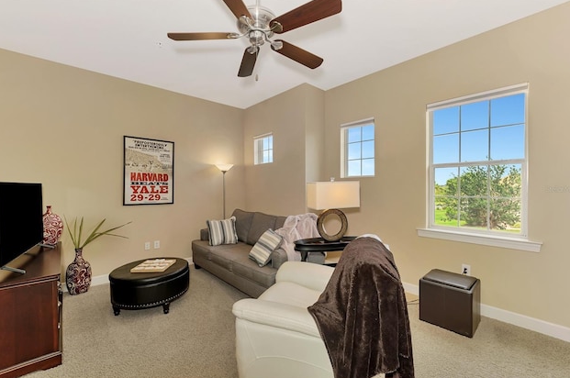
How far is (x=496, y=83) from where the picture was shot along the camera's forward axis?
7.96ft

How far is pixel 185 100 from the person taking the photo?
4150 millimetres

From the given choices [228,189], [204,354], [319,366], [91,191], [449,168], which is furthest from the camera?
[228,189]

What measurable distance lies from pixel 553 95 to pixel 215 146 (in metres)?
4.29

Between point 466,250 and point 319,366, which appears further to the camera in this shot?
point 466,250

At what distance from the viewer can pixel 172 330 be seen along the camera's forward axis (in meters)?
2.27

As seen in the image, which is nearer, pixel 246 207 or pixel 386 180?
pixel 386 180

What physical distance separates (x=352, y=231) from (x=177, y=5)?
3.24m

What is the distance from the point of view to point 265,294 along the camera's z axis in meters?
1.94

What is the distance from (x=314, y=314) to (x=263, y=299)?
0.63 m

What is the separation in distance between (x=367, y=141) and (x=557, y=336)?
2633 millimetres

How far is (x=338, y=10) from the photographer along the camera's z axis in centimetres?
150

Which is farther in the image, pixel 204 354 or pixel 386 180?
pixel 386 180

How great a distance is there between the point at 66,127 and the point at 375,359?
4.09 m

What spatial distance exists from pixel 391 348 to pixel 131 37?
133 inches

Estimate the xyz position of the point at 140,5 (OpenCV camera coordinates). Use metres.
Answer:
(-1.22, -1.55, 2.12)

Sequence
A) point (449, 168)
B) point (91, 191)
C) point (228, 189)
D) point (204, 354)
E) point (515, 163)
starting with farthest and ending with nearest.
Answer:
point (228, 189) → point (91, 191) → point (449, 168) → point (515, 163) → point (204, 354)

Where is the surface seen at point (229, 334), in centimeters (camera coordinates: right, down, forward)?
(-49, 129, 222)

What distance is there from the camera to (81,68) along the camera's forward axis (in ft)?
10.6

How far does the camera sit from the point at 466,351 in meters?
1.98

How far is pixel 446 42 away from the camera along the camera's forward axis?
8.70 ft

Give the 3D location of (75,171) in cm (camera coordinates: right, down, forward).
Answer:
(-271, -23, 325)

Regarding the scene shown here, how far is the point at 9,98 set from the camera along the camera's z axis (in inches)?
112
